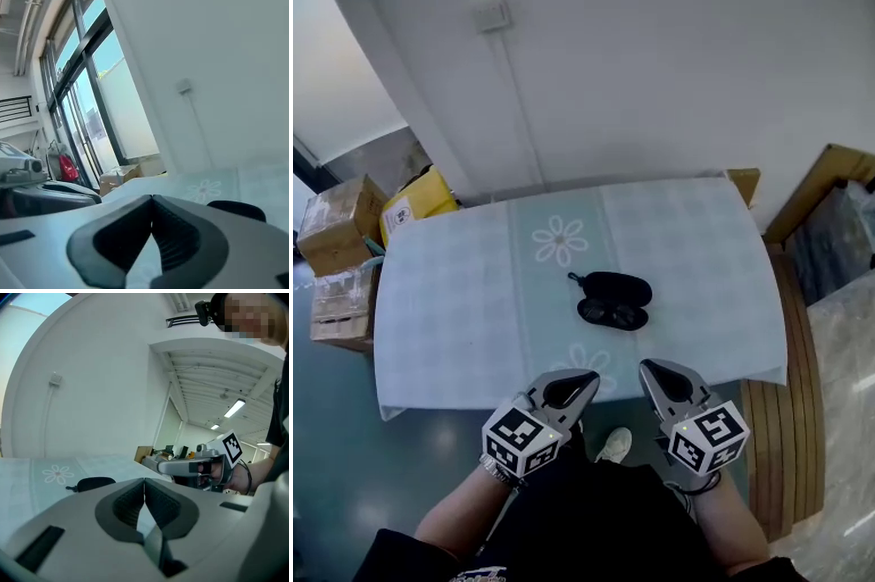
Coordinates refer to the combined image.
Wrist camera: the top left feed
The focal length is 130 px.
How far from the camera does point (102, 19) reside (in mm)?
1289

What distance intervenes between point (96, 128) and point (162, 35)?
1719 millimetres

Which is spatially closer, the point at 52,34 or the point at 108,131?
the point at 108,131

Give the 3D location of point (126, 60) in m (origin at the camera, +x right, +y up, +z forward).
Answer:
(-0.159, 0.699, 0.989)

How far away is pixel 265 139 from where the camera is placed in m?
0.60

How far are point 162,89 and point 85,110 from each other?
1.76 m

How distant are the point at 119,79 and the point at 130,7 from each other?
0.83m

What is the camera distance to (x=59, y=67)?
2.28 meters

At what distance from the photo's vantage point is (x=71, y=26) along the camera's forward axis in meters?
1.91

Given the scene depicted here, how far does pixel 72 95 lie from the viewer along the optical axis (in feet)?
7.57

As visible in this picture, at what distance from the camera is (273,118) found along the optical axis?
53.6 cm

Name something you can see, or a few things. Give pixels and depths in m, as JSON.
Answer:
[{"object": "case", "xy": [236, 209], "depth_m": 0.274}]

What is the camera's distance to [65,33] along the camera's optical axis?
81.81 inches

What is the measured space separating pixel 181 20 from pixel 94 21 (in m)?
1.51

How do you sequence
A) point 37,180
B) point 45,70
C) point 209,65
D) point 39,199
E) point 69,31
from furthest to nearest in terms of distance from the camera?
point 45,70
point 69,31
point 209,65
point 37,180
point 39,199

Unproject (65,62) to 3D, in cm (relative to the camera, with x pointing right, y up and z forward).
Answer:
(-169.5, 167.6, 230.1)

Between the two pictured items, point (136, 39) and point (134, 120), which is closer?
point (136, 39)

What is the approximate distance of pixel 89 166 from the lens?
2647 mm
